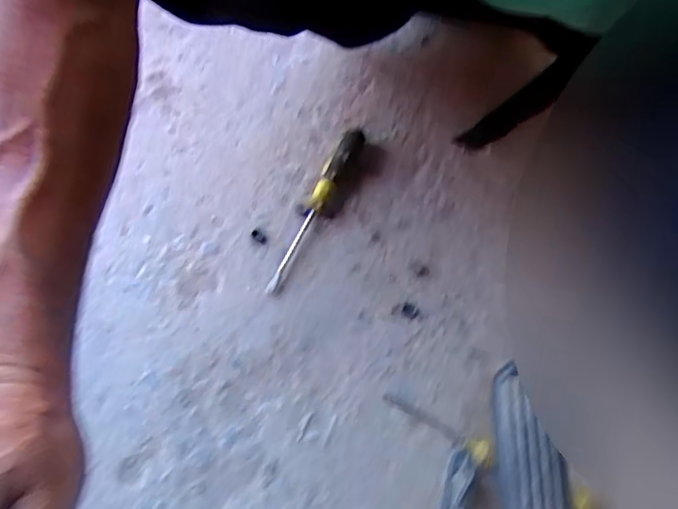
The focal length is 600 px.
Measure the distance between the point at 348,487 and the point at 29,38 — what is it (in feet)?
1.421

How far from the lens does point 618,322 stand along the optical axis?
22.81 inches

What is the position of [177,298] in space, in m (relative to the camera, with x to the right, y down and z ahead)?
(-0.161, 0.045, 0.599)

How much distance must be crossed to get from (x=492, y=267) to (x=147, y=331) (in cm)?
34.8

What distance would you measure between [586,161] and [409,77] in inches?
8.35

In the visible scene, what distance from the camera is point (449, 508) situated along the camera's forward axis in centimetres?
49.6

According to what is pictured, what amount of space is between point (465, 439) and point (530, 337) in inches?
4.65

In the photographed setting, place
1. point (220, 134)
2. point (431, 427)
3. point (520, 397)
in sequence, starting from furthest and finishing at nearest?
1. point (220, 134)
2. point (431, 427)
3. point (520, 397)

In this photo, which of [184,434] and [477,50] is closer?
[184,434]

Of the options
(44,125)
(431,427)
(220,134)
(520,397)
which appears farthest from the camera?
(220,134)

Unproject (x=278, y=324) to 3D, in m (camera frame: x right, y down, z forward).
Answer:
(-0.060, 0.069, 0.585)

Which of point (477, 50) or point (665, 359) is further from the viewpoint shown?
point (477, 50)

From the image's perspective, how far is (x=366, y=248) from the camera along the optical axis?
1.991 feet

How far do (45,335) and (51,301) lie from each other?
18 millimetres

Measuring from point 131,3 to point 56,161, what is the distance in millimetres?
103

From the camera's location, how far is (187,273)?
23.90 inches

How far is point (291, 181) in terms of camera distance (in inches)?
24.92

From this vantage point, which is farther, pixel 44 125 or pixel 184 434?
pixel 184 434

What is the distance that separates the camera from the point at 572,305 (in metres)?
0.584

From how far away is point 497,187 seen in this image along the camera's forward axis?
2.040 feet

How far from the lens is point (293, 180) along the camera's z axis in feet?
2.078

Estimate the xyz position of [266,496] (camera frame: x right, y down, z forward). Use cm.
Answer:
(-6.5, 21.9, 54.0)

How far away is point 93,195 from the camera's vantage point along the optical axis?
328 millimetres
